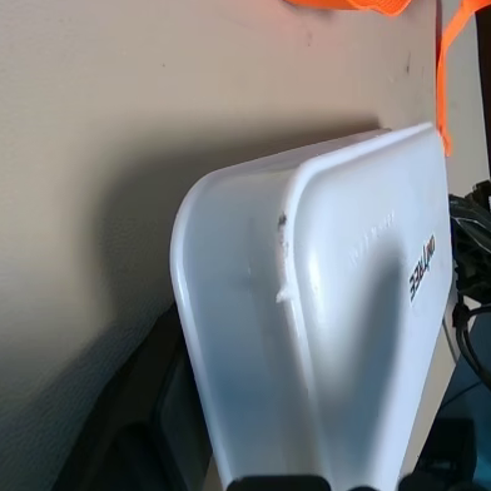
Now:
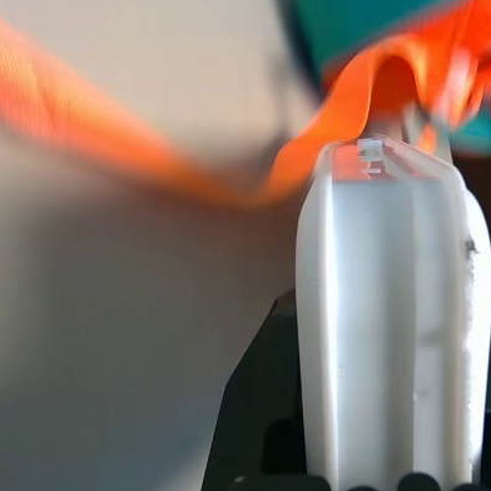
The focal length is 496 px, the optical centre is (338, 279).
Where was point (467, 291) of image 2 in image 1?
moved
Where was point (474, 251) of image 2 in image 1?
moved
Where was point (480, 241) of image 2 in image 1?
moved
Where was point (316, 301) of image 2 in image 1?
moved
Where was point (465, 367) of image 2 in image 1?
moved
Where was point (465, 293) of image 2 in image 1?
moved
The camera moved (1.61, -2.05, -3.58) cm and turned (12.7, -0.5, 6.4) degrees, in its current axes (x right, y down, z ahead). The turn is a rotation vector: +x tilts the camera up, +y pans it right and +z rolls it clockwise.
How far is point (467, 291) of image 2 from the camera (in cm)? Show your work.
Match in image 1: it moved, so can't triangulate
Estimated depth ~ 6.9 cm
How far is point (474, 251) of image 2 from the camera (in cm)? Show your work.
Match in image 1: it moved, so can't triangulate
Estimated depth ~ 6.9 cm
